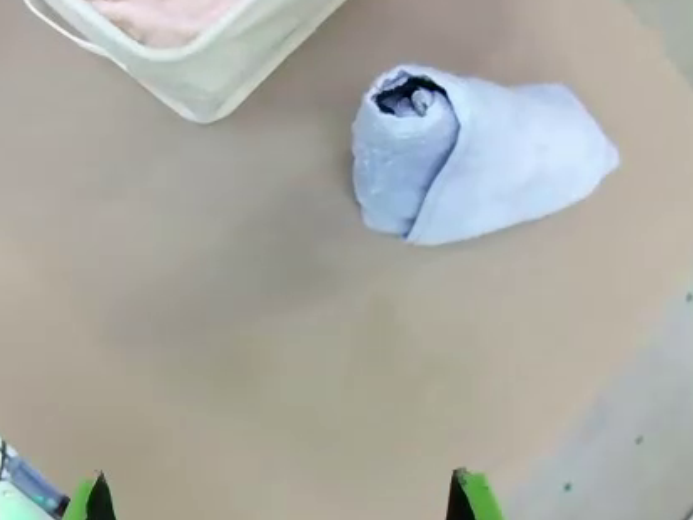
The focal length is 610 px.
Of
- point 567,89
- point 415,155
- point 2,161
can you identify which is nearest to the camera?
point 415,155

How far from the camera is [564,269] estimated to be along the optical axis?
1.484ft

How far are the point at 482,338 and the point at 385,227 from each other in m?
0.118

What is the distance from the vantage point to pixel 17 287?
396 millimetres

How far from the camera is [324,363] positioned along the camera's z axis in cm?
43.3

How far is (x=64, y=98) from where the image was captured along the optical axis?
15.31 inches

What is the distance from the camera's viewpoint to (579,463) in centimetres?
150.6

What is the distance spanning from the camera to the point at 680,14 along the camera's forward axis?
4.623 feet

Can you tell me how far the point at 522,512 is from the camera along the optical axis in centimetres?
149.3

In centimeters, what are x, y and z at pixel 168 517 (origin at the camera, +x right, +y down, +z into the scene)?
(-13.6, 19.9, 42.7)

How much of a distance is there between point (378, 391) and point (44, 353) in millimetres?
249

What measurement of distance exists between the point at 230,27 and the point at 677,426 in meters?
1.738

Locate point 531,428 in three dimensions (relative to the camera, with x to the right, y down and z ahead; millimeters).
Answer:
(151, 133, 462)

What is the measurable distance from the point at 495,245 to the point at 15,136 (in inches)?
14.15

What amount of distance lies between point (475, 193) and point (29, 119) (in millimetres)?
309

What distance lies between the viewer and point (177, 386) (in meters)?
0.419

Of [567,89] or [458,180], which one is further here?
[567,89]

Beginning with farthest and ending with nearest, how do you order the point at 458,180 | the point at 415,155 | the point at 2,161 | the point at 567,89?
the point at 567,89
the point at 2,161
the point at 458,180
the point at 415,155

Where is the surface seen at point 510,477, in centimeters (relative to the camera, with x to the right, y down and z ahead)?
(13.8, 17.5, 46.5)

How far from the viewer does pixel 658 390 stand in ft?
5.001

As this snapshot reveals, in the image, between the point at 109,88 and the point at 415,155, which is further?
the point at 109,88

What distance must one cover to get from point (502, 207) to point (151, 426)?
0.954ft

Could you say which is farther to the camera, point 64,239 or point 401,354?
point 401,354
